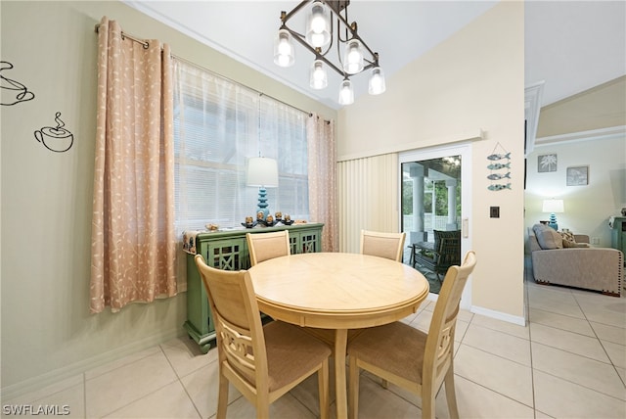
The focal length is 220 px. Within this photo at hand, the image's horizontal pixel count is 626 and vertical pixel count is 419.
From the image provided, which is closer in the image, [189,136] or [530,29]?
[189,136]

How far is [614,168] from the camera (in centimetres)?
454

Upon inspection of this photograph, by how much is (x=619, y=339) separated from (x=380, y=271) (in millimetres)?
2363

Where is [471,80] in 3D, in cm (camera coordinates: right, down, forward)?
(176, -142, 247)

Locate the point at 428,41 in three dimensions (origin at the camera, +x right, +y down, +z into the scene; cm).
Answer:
(138, -199, 265)

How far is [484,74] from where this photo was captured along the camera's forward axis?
93.9 inches

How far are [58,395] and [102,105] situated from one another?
74.8 inches

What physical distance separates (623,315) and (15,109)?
549 centimetres

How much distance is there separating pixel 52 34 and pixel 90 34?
0.20 m

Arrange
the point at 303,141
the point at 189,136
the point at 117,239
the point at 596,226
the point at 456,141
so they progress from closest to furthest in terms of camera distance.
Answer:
the point at 117,239, the point at 189,136, the point at 456,141, the point at 303,141, the point at 596,226

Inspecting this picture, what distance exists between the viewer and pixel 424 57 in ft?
9.21

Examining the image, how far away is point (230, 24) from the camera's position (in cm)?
207

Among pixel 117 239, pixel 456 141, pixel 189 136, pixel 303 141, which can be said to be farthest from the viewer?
pixel 303 141

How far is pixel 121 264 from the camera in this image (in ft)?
5.36

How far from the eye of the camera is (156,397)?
138cm

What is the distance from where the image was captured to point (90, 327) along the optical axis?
1.63m

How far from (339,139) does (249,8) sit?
2096 millimetres

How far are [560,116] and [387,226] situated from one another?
4.99 metres

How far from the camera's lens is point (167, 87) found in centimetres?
184

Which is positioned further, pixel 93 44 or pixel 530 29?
pixel 530 29

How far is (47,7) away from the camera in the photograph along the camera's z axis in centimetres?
147

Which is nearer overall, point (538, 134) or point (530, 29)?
point (530, 29)

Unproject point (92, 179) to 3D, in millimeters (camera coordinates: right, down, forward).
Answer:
(-1604, -217, 1621)
